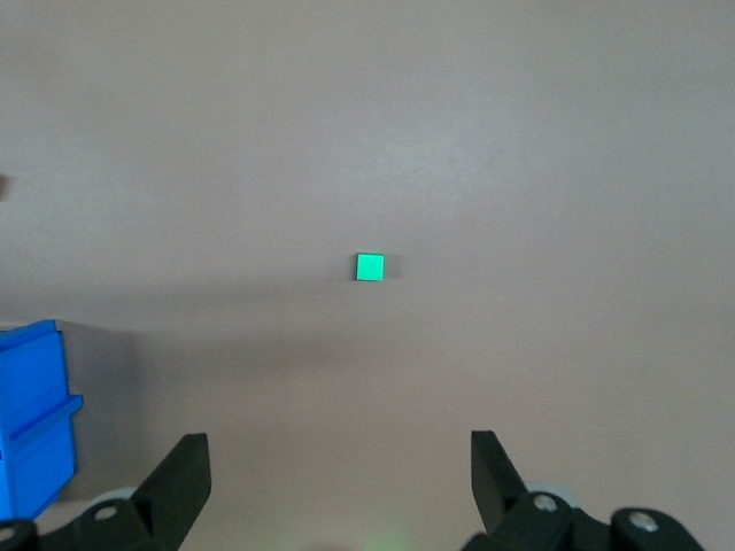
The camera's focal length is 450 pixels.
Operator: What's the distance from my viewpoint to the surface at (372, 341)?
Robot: Somewhere near 65.7 cm.
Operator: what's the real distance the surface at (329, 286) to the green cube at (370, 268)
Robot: Best guess: 7.4 cm.
